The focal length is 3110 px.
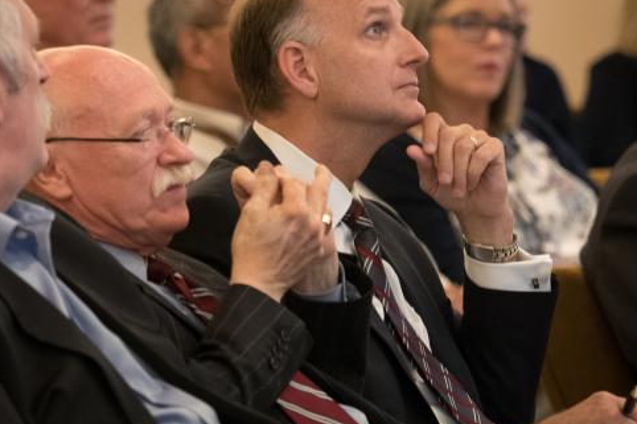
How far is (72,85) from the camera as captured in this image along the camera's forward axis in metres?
4.87

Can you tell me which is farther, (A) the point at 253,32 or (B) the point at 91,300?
(A) the point at 253,32

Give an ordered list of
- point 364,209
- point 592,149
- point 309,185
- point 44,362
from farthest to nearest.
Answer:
point 592,149 → point 364,209 → point 309,185 → point 44,362

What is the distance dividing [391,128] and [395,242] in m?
0.29

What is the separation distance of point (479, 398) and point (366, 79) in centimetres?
65

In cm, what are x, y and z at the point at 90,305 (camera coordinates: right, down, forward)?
(-31, 13, 422)

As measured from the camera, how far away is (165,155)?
16.2 feet

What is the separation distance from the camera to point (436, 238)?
8.15 metres

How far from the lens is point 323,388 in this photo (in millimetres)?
4799

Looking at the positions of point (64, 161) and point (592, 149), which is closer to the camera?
point (64, 161)

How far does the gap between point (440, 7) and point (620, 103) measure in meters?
2.16

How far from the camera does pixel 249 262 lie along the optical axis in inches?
175

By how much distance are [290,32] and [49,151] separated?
2.99 ft

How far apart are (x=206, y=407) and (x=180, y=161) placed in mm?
877

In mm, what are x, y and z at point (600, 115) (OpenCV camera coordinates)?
(1027, -351, 11318)

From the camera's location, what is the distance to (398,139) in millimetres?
8159

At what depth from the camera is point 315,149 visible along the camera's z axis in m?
5.57

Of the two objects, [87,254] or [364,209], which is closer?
[87,254]

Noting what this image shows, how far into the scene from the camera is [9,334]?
3.72 m

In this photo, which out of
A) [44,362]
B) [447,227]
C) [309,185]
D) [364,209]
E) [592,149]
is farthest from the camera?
[592,149]

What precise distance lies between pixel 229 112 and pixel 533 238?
991mm

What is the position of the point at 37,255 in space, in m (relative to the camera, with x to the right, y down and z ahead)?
(-0.37, 0.06, 4.07)

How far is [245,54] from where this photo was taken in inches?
226
